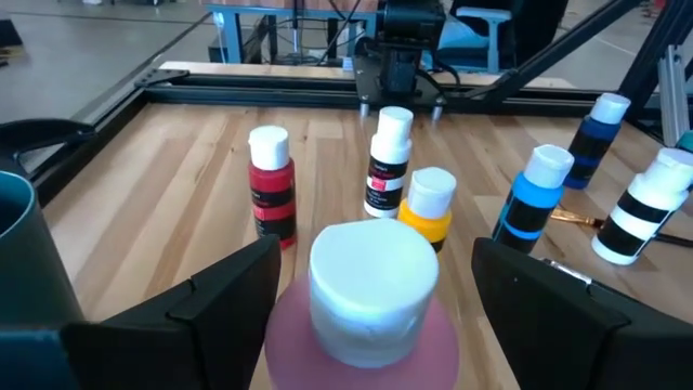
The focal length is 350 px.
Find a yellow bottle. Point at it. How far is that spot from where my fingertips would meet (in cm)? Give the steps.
Where the fingertips would meet: at (381, 259), depth: about 11.0 cm
Yellow bottle: at (425, 215), depth: about 21.3 cm
Ahead = object depth - fingertip depth = 21.3 - 11.0 = 10.3 cm
Right of the fingertips: about 3.6 cm
Down from the fingertips: about -0.9 cm
Straight-line distance = sqrt(ahead^2 + right^2 + down^2) = sqrt(10.3^2 + 3.6^2 + (-0.9)^2) = 10.9 cm
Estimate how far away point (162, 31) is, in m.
3.94
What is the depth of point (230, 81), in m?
0.54
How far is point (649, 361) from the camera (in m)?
0.05
